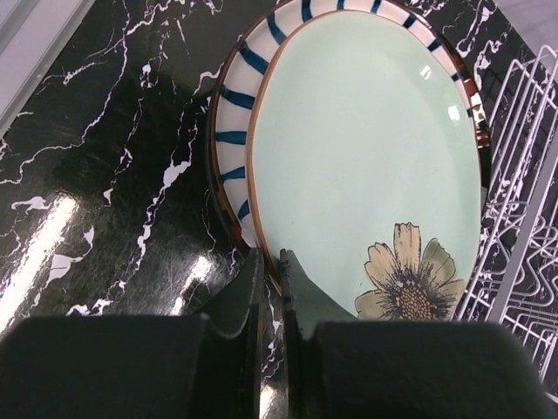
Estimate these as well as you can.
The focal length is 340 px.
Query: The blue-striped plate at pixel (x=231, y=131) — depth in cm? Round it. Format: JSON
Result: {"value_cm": 17}
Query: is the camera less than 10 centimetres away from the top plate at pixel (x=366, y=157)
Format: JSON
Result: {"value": false}
